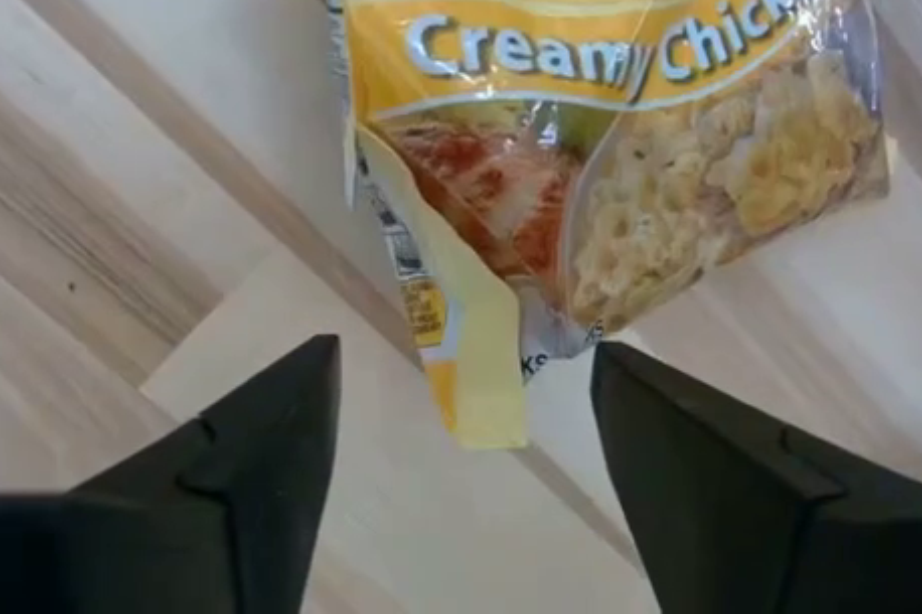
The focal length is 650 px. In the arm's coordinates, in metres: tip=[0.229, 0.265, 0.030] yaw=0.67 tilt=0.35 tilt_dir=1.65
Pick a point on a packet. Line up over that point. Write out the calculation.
Packet: pixel (606, 41)
Going straight down, the gripper lands at: (471, 365)
Offset right in the image ≈ 0.021 m
Offset up in the image ≈ 0.054 m
Image right, in the arm's axes = (cos(yaw), sin(yaw)) = (cos(0.67), sin(0.67)) = (0.784, 0.621)
Image up, in the arm's axes = (-sin(yaw), cos(yaw)) = (-0.621, 0.784)
Move = offset right · image right + offset up · image up = 0.021 · (0.784, 0.621) + 0.054 · (-0.621, 0.784) = (-0.017, 0.055) m
New position = tip + move = (0.229, 0.265) + (-0.017, 0.055) = (0.212, 0.320) m
Length of the move = √((-0.017)² + 0.055²) = 0.058 m
Lined up already (within 0.02 m)? 0.058 ≥ 0.02, so no
